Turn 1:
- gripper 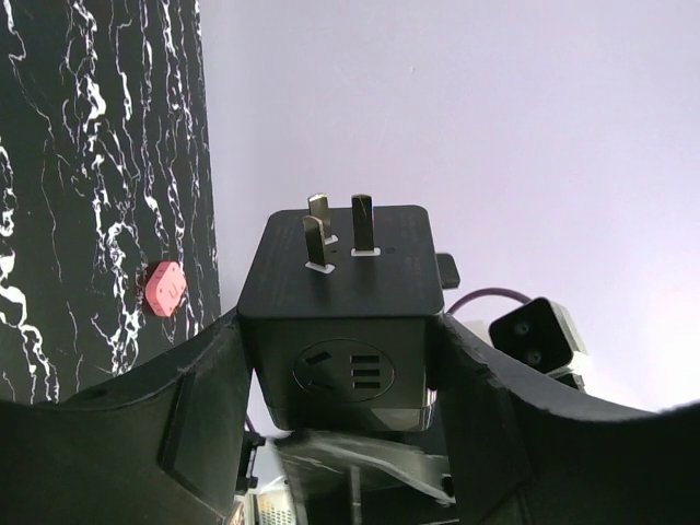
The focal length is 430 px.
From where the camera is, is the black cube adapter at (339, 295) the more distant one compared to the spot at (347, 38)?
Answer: no
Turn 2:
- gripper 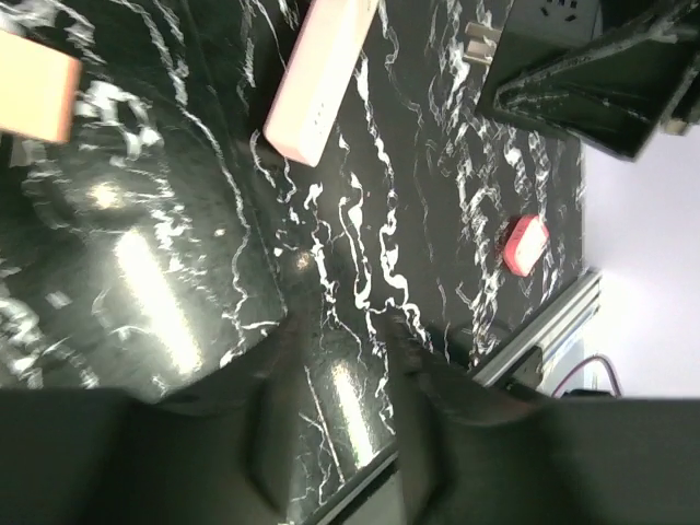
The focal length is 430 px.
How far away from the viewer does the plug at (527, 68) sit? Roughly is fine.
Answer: 225 millimetres
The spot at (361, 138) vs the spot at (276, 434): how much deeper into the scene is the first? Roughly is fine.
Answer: 286 millimetres
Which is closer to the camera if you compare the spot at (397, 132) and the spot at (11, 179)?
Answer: the spot at (11, 179)
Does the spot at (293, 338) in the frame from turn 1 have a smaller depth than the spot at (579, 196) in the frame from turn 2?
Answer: yes
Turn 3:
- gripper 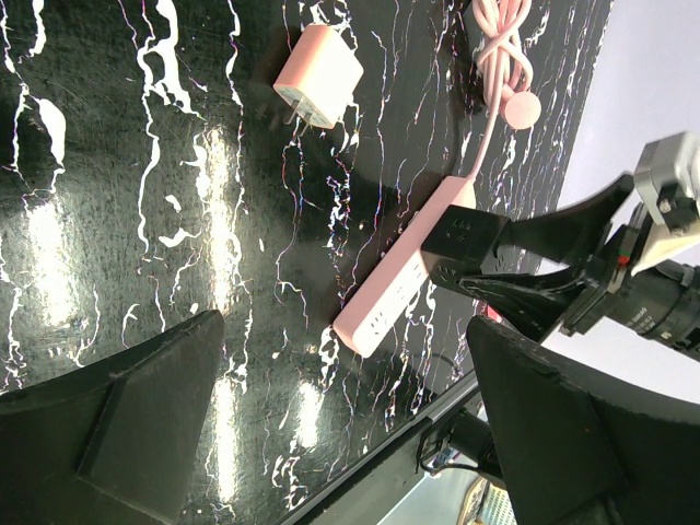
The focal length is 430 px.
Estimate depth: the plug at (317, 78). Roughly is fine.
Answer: 243 millimetres
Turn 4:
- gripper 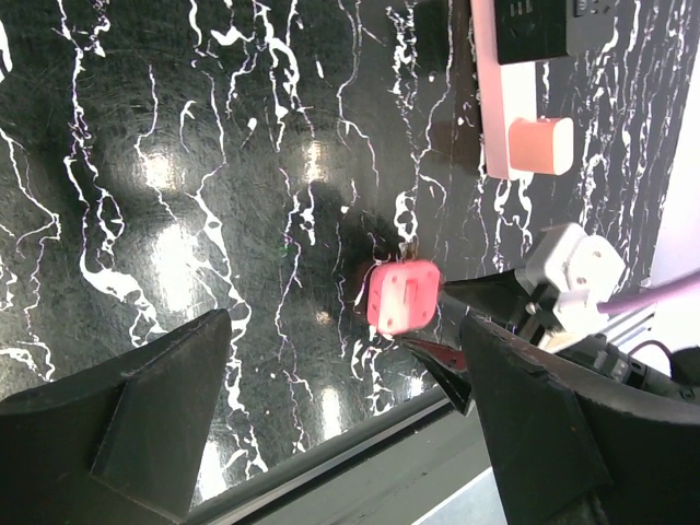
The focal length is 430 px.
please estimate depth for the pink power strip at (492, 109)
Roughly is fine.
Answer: 361 millimetres
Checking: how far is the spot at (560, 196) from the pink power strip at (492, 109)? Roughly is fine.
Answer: 182 millimetres
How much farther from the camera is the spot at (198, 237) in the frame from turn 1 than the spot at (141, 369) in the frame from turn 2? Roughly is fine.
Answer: 404 millimetres
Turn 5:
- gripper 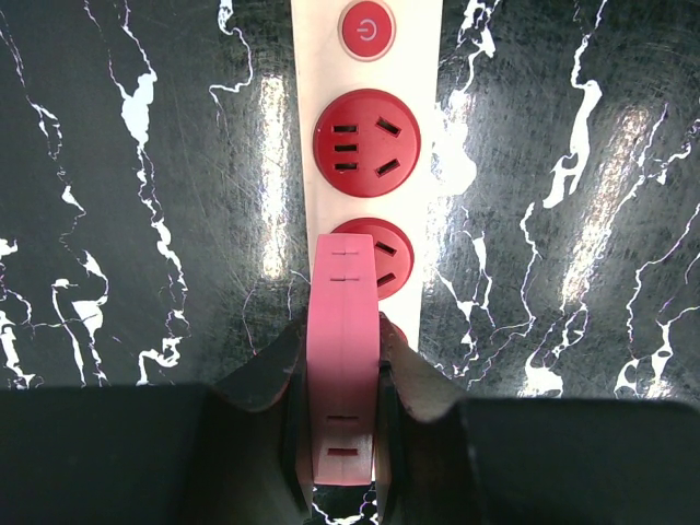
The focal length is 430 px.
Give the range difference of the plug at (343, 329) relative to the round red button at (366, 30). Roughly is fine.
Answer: -26 millimetres
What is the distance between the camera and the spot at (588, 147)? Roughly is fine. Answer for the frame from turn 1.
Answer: 688 millimetres
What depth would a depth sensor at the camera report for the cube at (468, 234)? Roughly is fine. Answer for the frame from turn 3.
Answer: 371 millimetres
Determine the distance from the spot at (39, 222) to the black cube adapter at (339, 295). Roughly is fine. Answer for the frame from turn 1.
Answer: 384 millimetres
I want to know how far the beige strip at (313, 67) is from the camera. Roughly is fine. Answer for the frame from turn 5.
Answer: 134 millimetres
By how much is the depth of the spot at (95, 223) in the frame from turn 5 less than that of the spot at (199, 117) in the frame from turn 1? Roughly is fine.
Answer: 482 millimetres
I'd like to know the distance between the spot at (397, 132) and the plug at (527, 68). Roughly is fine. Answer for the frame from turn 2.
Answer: 166 millimetres
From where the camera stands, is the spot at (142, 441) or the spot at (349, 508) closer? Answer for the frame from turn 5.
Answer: the spot at (142, 441)
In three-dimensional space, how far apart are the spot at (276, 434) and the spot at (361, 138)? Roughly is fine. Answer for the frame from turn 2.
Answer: 317 millimetres
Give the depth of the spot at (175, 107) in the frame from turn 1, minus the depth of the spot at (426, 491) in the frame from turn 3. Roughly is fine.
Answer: -124 millimetres
